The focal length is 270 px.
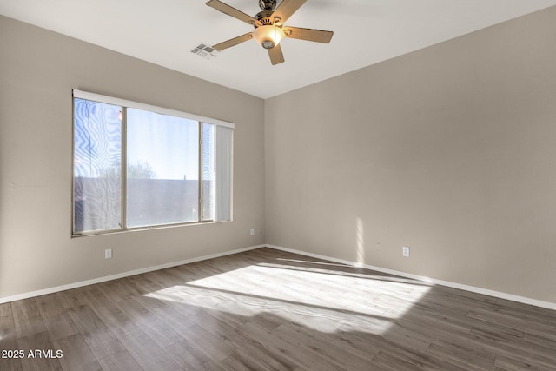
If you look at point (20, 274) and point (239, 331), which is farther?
point (20, 274)

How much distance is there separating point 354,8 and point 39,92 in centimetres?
343

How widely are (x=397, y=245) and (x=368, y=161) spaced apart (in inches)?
48.2

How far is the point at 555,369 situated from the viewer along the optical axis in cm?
174

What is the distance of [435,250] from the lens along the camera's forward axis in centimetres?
330

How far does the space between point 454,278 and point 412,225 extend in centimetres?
74

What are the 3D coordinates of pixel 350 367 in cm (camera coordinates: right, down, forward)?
(47, 118, 175)

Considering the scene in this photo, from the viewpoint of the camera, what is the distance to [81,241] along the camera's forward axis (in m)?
3.18

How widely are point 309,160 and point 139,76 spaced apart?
281 centimetres

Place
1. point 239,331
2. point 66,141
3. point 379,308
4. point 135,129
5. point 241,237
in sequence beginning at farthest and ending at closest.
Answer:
point 241,237
point 135,129
point 66,141
point 379,308
point 239,331

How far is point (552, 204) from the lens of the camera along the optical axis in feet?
8.57

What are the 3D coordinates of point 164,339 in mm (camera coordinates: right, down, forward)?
(-871, 1181, 2074)

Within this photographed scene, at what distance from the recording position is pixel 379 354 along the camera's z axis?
6.23 feet

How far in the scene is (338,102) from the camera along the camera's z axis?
423cm

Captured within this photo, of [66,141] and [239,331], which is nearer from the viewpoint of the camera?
[239,331]

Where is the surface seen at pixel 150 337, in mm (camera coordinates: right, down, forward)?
(-989, 1181, 2098)

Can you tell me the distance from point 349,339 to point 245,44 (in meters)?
3.30

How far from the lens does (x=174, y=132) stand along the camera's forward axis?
13.5ft

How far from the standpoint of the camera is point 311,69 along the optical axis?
400cm

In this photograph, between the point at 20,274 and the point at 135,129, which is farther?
the point at 135,129

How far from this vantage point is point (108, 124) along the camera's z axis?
3438 millimetres

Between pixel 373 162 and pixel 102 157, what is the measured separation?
11.8 feet

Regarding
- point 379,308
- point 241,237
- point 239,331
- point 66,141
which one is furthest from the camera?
point 241,237
